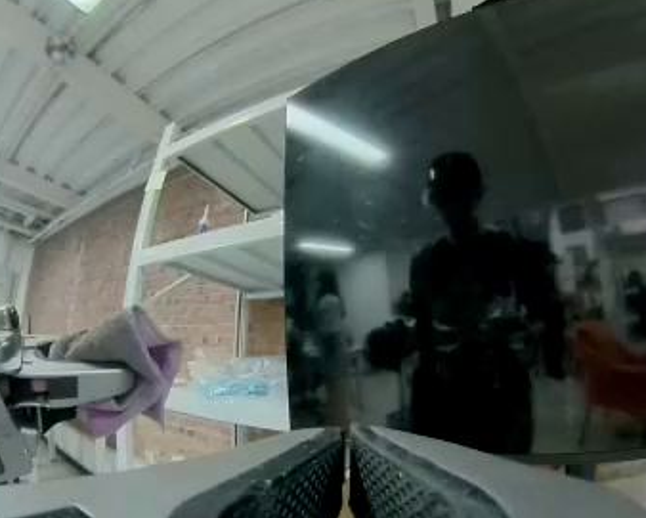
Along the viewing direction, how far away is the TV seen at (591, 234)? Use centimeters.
Somewhere near 25.5 cm.

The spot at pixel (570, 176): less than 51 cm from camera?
Yes

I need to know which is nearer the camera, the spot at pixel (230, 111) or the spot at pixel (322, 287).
The spot at pixel (322, 287) is in front.

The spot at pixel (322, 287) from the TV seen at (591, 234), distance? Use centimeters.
Approximately 38.5 cm.

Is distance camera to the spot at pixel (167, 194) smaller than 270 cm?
Yes

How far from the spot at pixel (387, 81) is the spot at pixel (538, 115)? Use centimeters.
26.5 cm

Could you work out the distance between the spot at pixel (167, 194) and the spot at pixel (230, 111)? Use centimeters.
It's about 78.6 cm.

